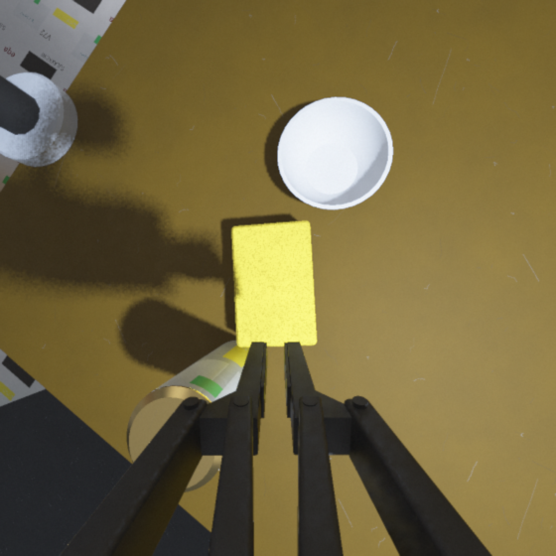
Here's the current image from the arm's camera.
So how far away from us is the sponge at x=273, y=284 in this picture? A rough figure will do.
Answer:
The sponge at x=273, y=284 sits about 23 centimetres away.
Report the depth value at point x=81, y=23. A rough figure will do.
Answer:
Close to 106 centimetres.
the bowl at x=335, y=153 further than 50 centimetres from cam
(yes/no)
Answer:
No
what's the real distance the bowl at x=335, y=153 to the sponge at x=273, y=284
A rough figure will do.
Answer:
About 14 centimetres.
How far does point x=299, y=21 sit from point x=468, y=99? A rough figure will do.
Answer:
Estimated: 18 centimetres.
